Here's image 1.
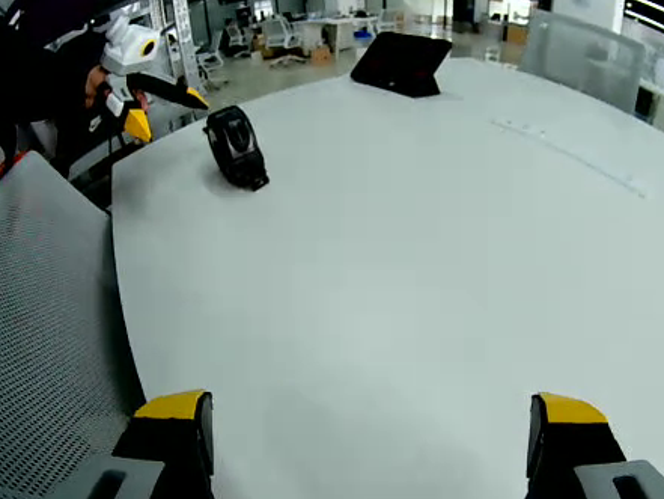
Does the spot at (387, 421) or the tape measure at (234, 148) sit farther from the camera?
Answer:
the tape measure at (234, 148)
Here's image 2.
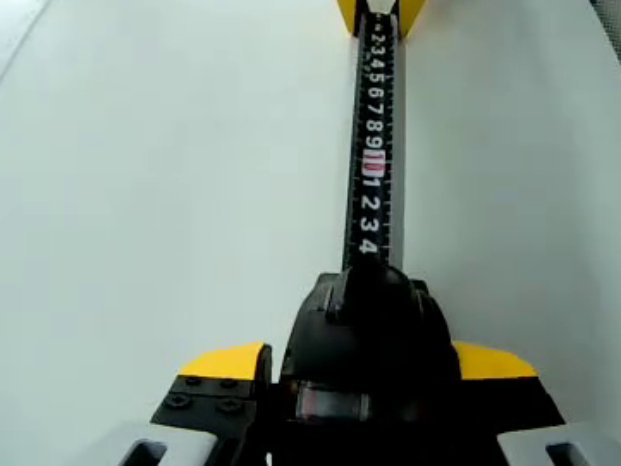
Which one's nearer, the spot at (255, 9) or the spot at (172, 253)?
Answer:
the spot at (172, 253)
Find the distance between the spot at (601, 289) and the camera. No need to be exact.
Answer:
about 153 millimeters
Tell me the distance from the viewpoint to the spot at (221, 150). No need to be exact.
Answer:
about 205 millimeters
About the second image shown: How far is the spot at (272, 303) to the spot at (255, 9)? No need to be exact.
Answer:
about 202 millimeters
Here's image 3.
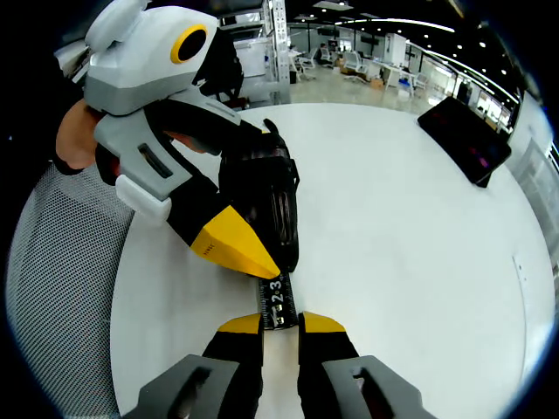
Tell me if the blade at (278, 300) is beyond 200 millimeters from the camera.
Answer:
no
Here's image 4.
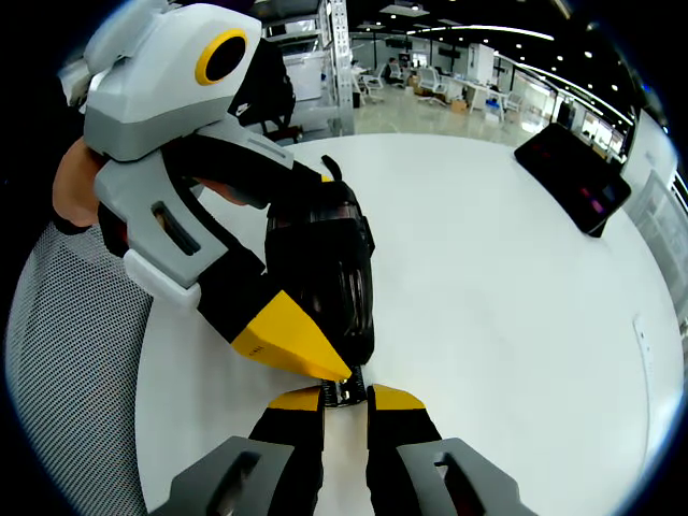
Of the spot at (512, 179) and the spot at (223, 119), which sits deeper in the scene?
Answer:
the spot at (512, 179)
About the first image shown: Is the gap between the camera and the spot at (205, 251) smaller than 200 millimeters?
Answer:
no
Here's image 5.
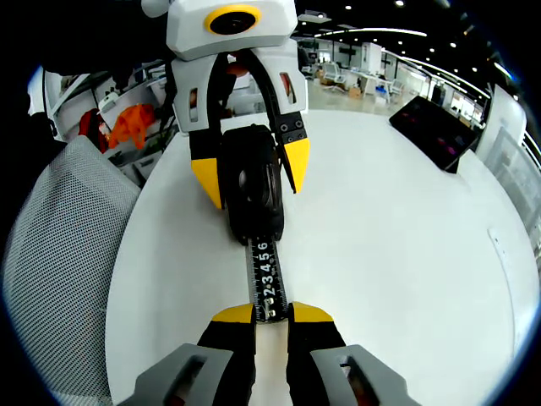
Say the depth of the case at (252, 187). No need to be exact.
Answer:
about 129 millimeters
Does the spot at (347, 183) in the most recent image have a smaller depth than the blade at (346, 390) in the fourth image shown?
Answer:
no
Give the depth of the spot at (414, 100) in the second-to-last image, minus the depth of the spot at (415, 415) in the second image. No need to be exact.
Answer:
2851 millimeters
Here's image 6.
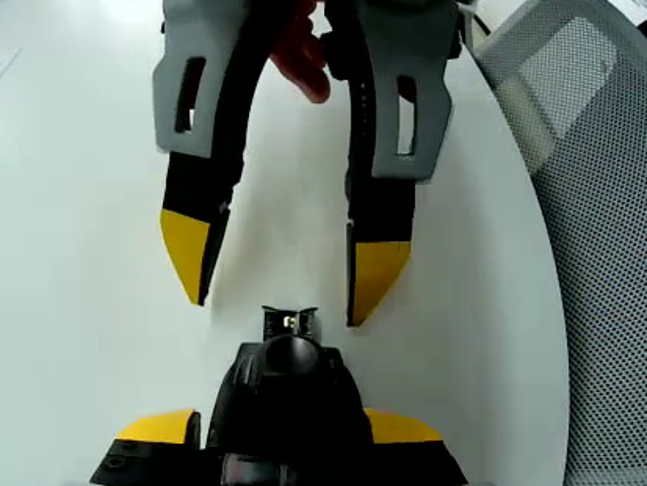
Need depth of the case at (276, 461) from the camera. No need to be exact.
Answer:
about 73 millimeters
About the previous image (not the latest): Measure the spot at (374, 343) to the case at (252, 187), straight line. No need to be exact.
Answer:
about 161 millimeters
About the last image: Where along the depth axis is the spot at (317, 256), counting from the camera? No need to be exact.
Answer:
about 190 millimeters
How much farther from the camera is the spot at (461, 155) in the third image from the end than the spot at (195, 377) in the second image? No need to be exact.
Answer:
231 millimeters
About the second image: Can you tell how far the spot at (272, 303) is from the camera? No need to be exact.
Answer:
about 180 millimeters
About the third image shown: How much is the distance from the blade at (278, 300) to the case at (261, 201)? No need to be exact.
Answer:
about 65 millimeters
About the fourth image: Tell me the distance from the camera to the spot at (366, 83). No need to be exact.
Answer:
about 3395 millimeters
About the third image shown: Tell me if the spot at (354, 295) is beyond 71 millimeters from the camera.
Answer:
yes
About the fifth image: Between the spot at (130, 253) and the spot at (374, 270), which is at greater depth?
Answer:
the spot at (130, 253)
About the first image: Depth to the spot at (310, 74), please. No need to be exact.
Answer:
about 3128 millimeters
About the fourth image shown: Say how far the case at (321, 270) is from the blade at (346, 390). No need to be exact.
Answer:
about 70 millimeters
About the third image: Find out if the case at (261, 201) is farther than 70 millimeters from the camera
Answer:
yes
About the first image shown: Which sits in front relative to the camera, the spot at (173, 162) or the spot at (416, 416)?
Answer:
the spot at (416, 416)
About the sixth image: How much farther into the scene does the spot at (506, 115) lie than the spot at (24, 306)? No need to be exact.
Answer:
about 139 millimeters
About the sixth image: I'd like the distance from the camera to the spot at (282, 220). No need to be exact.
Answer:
about 196 millimeters
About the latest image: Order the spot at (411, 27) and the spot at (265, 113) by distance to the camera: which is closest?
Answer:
the spot at (411, 27)
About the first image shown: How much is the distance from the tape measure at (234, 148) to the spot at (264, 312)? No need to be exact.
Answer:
about 213 millimeters
